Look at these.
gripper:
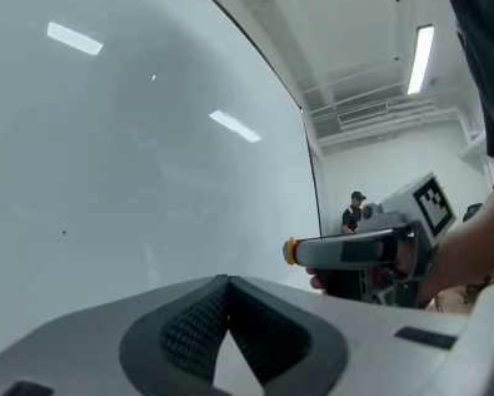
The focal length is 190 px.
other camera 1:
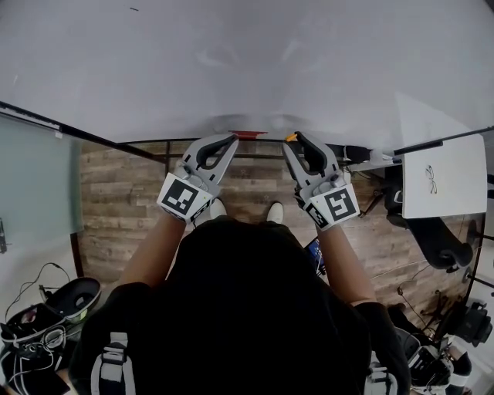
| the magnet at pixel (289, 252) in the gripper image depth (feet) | 0.6 |
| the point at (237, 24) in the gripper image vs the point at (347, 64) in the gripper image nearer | point at (237, 24) in the gripper image |
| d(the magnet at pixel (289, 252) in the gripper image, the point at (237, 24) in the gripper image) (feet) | 1.8 |
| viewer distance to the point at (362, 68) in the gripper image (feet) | 7.6 |
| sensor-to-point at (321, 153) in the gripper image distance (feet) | 11.8 |
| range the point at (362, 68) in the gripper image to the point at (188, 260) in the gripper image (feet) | 11.4 |
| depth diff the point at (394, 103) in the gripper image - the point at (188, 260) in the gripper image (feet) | 8.1 |
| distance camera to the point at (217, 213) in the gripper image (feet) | 0.8 |
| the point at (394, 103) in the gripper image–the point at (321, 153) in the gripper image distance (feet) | 5.4 |
